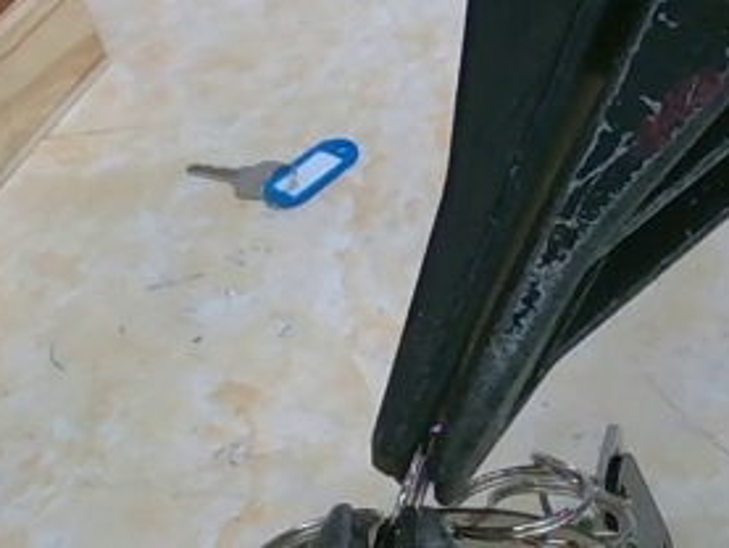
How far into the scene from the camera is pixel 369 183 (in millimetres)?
436

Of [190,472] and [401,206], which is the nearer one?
[190,472]

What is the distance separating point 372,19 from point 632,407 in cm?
29.8

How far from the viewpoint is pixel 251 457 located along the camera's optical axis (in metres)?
0.334

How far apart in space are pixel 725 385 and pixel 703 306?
0.036 meters

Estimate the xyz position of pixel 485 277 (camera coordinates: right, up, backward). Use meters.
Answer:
(0.015, -0.001, -0.128)

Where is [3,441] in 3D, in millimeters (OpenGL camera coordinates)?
(-130, -60, -367)

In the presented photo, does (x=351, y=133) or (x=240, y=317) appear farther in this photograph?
(x=351, y=133)

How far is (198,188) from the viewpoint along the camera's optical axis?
0.464 meters

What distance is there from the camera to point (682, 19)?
112 millimetres

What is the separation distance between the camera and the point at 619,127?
0.389 ft

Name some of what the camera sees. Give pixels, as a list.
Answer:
- thin grey metal wire keyring [564,488]

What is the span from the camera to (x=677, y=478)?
0.950 ft

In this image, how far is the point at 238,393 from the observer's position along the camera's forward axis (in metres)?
0.357

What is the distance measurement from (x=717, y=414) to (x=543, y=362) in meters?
0.178

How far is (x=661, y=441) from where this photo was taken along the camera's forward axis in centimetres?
30.1

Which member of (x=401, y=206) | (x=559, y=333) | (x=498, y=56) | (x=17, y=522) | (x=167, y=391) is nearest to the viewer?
(x=498, y=56)

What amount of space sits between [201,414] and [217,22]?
0.299m
